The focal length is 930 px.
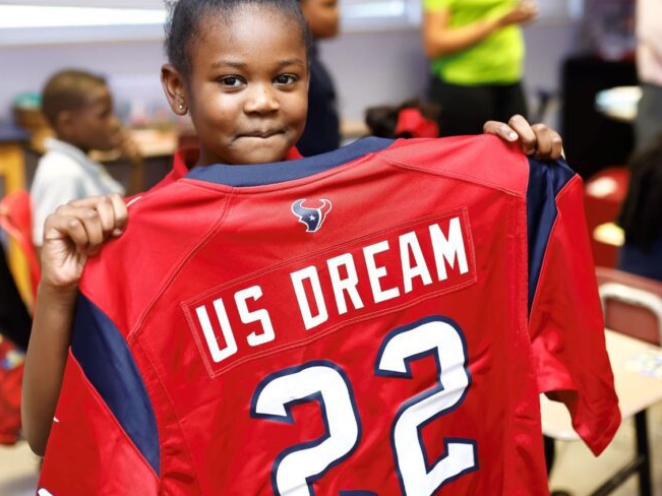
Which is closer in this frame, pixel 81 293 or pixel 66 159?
pixel 81 293

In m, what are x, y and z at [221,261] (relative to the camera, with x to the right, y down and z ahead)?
(-0.13, 0.02, 1.07)

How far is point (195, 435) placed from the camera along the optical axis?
3.51 ft

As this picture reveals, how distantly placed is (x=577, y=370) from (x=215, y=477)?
0.54 metres

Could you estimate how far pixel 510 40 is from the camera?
3636 millimetres

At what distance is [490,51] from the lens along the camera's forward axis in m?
3.59

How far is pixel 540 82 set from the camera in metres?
6.15

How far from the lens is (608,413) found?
4.45 ft

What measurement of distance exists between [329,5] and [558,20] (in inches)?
140

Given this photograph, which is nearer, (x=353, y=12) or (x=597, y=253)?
(x=597, y=253)

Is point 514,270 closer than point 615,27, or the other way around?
point 514,270

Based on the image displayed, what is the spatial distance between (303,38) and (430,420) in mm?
512

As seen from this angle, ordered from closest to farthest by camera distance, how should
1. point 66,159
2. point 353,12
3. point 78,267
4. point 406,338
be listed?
1. point 78,267
2. point 406,338
3. point 66,159
4. point 353,12

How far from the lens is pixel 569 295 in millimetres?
1284

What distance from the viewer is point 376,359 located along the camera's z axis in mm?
1171

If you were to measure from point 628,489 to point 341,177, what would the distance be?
6.64 ft

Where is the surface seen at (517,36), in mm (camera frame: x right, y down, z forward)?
(737, -840, 3691)

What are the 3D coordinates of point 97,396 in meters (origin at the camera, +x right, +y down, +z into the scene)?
(-0.25, 0.16, 1.01)

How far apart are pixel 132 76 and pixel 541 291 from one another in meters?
3.76

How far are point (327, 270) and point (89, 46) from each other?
3.73m

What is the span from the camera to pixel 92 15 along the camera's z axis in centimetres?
455

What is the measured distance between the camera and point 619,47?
19.4ft

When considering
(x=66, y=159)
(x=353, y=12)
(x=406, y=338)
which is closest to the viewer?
(x=406, y=338)
